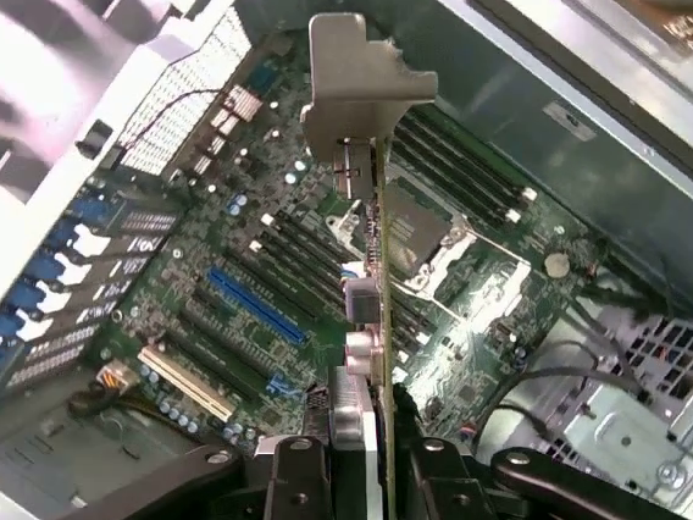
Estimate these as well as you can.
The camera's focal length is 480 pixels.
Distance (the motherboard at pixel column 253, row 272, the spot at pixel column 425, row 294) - 0.134 m
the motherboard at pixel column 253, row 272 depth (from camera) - 0.368 m
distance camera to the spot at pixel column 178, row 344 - 0.374 m
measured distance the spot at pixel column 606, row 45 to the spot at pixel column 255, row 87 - 0.281 m
